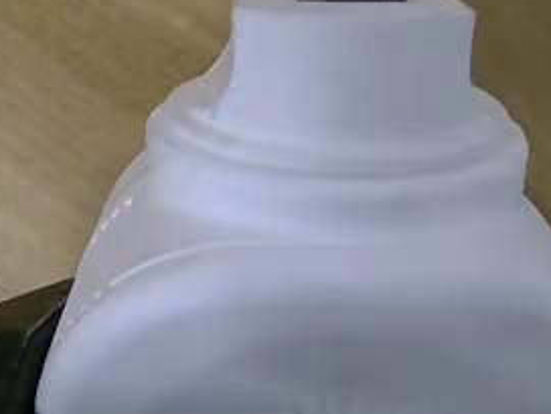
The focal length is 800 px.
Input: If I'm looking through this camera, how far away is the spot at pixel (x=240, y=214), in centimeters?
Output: ~6.8 centimeters
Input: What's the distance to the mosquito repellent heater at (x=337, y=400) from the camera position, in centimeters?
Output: ~6.7 centimeters
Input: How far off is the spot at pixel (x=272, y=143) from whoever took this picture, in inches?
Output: ~2.7 inches
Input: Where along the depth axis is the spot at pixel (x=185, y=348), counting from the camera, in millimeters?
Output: ~64 millimeters
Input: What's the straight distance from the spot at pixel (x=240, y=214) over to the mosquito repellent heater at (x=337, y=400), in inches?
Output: ~0.7 inches
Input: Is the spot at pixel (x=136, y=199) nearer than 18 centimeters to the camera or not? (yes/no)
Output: yes
